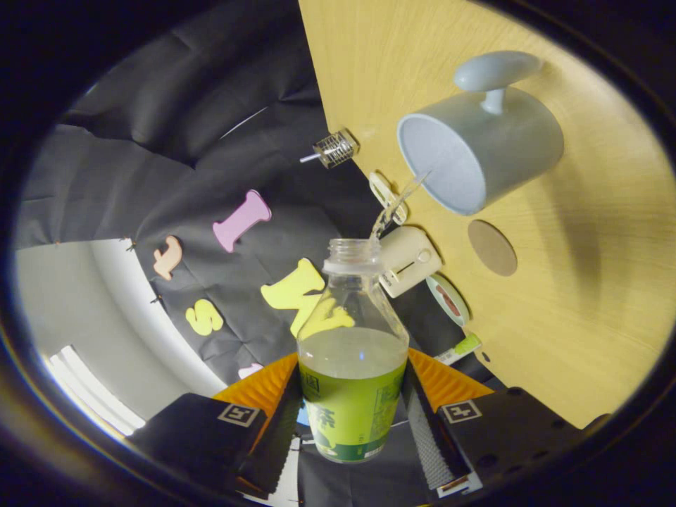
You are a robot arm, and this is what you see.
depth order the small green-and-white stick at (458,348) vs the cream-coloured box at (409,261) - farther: The small green-and-white stick
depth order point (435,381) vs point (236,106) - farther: Point (236,106)
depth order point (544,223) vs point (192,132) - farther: Point (192,132)
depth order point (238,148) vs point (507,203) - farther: Point (238,148)
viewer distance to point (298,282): 35.7 inches
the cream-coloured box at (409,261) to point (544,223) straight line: 15.4 inches
